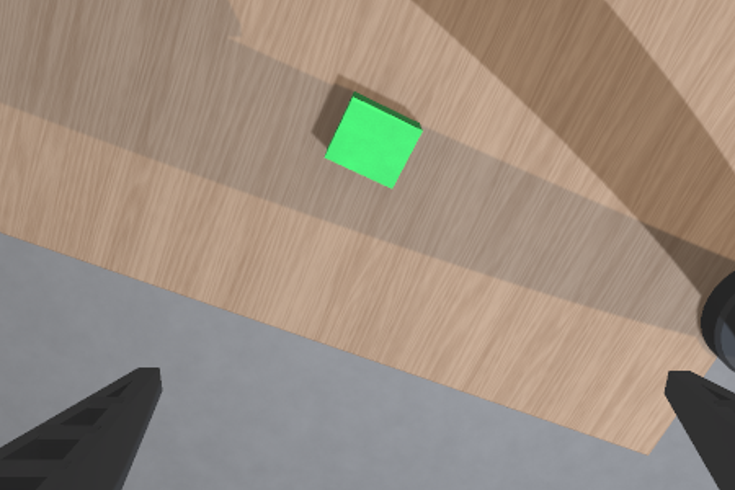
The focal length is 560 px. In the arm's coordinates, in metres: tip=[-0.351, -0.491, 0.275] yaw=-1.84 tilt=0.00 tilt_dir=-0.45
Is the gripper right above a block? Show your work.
Block: at (373, 141)
Spot straight below the gripper: (385, 136)
Gap right in the image ≈ -0.007 m
Gap up in the image ≈ -0.003 m
Image right, in the arm's axes = (cos(yaw), sin(yaw)) = (cos(-1.84), sin(-1.84)) = (-0.266, -0.964)
Image up, in the arm's axes = (-sin(yaw), cos(yaw)) = (0.964, -0.266)
Move = gap right × image right + gap up × image up = -0.007 × (-0.266, -0.964) + (-0.003) × (0.964, -0.266) = (-0.001, 0.008) m
New position = tip + move = (-0.351, -0.491) + (-0.001, 0.008) = (-0.352, -0.483) m
Length of the move = √((-0.001)² + 0.008²) = 0.008 m
Lined up (within 0.02 m)? 0.008 < 0.02, so yes
